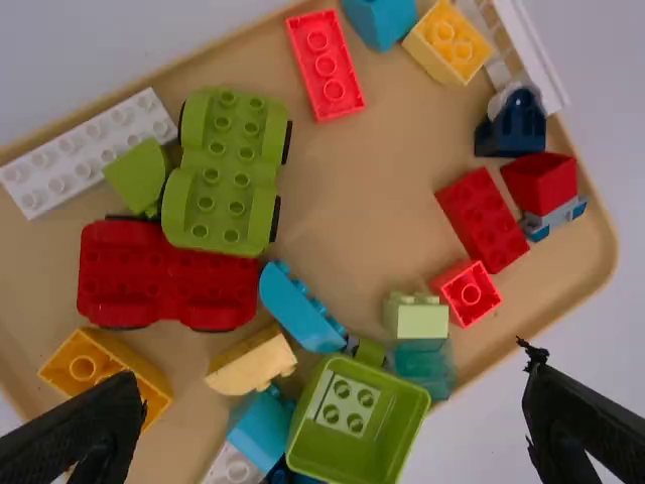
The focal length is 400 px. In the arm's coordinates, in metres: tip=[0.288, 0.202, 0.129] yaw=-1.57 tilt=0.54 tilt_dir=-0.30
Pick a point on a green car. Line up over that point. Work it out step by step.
Green car: at (223, 172)
Where the gripper would land: (292, 320)
Offset right in the image ≈ -0.038 m
Offset up in the image ≈ 0.080 m
Image right, in the arm's axes = (cos(yaw), sin(yaw)) = (cos(-1.57), sin(-1.57)) = (0.001, -1.000)
Image up, in the arm's axes = (-sin(yaw), cos(yaw)) = (1.000, 0.001)
Move = offset right × image right + offset up × image up = -0.038 × (0.001, -1.000) + 0.080 × (1.000, 0.001) = (0.080, 0.038) m
Goal = tip + move = (0.288, 0.202) + (0.080, 0.038) = (0.368, 0.240) m
Length of the move = √(0.080² + 0.038²) = 0.089 m
Lined up to begin with (within 0.02 m)? 0.089 ≥ 0.02, so no
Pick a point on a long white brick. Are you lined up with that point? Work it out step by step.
Long white brick: at (89, 151)
Where the gripper would land: (292, 320)
Offset right in the image ≈ -0.114 m
Offset up in the image ≈ 0.094 m
Image right, in the arm's axes = (cos(yaw), sin(yaw)) = (cos(-1.57), sin(-1.57)) = (0.001, -1.000)
Image up, in the arm's axes = (-sin(yaw), cos(yaw)) = (1.000, 0.001)
Move = offset right × image right + offset up × image up = -0.114 × (0.001, -1.000) + 0.094 × (1.000, 0.001) = (0.094, 0.114) m
Goal = tip + move = (0.288, 0.202) + (0.094, 0.114) = (0.382, 0.316) m
Length of the move = √(0.094² + 0.114²) = 0.148 m
Lined up (within 0.02 m)? 0.148 ≥ 0.02, so no
